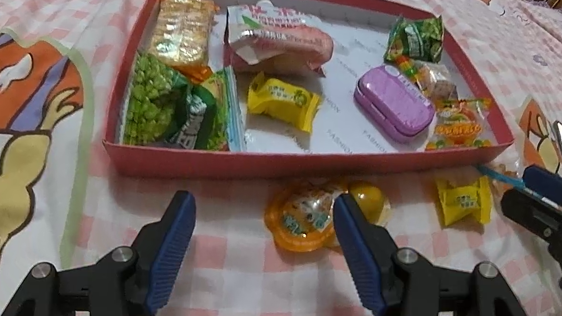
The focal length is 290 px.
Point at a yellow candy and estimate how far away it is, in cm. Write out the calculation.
Location: (283, 101)
Endpoints: (248, 90), (315, 113)
Span in the image = sqrt((315 - 248)**2 + (113 - 90)**2) = 71 px
True span ~ 4.3 cm
Distance from the camera = focal length * true span / span in the image = 290 * 4.3 / 71 = 17.6 cm
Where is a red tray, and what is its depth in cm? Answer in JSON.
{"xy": [130, 161], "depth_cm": 12.8}
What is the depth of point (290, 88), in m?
0.174
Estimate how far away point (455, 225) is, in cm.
15.2
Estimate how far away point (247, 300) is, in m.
0.116
